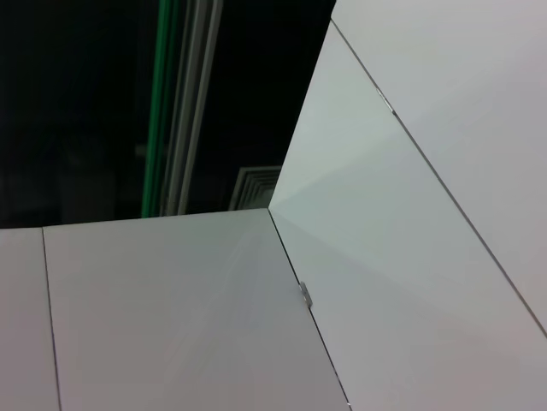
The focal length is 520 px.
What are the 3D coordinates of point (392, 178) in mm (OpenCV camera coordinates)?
(137, -35, 627)

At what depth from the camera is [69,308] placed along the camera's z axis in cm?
76.3

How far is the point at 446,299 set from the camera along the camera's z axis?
55.7 centimetres

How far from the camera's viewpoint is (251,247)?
36.63 inches

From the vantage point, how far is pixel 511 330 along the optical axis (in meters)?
0.478

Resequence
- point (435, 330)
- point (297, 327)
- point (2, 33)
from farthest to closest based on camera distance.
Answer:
point (2, 33)
point (297, 327)
point (435, 330)

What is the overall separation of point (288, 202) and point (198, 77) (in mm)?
1472

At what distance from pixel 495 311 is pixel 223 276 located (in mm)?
481

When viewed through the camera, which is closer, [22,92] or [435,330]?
[435,330]

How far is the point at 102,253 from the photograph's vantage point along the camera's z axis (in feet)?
2.757

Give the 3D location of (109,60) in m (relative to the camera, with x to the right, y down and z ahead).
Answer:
(-0.672, -0.582, 2.067)

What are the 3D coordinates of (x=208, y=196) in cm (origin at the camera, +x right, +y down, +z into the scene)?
(-40.8, -6.2, 295.6)

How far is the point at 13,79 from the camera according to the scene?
1956 mm

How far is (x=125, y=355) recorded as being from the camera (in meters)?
0.732

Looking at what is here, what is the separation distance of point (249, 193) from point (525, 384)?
2.650m

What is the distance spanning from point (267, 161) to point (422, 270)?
232.8 cm

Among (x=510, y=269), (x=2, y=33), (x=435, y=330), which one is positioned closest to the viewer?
(x=510, y=269)

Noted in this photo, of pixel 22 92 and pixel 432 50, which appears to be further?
pixel 22 92

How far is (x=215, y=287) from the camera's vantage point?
851 mm

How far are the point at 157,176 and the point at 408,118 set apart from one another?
7.254 ft

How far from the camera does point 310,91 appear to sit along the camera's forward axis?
80.9 cm

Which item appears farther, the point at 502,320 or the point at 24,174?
the point at 24,174

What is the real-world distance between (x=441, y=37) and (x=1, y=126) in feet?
6.818
